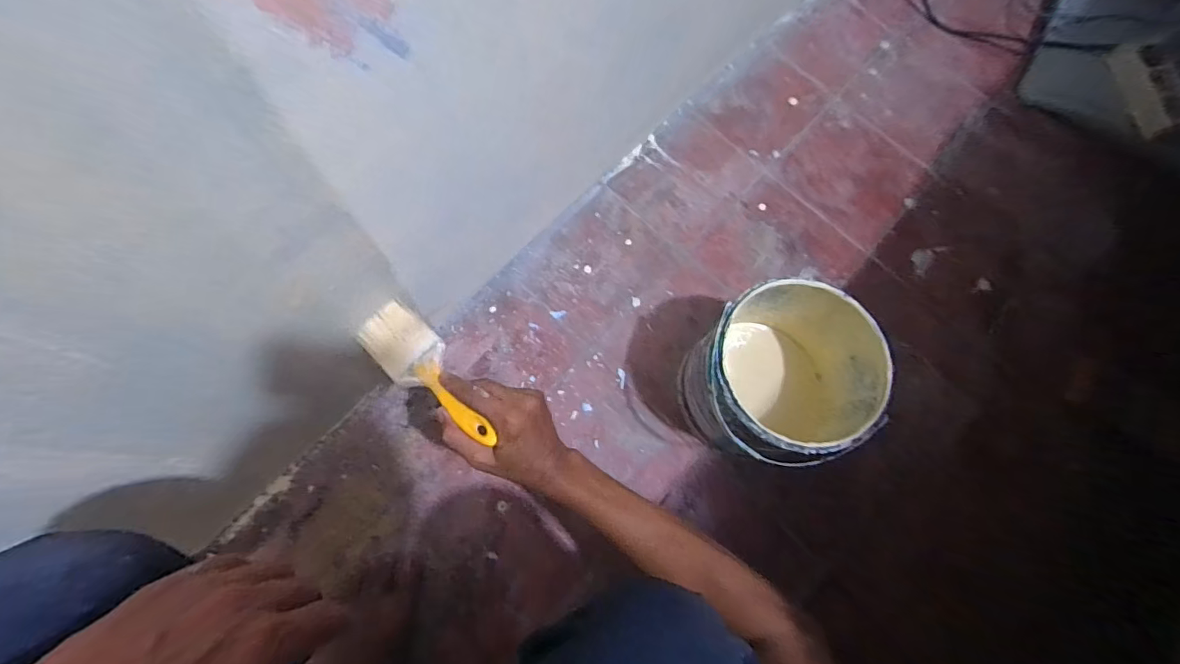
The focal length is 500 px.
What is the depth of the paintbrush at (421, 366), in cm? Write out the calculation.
Edges: (367, 317), (496, 445)
Physical size across the line of sight: about 17.4 cm
Apparent size = sqrt((496 - 367)^2 + (445 - 317)^2) = 182 px
Distance from the camera = focal length * physical size / apparent size = 500 * 17.4 / 182 = 47.8 cm
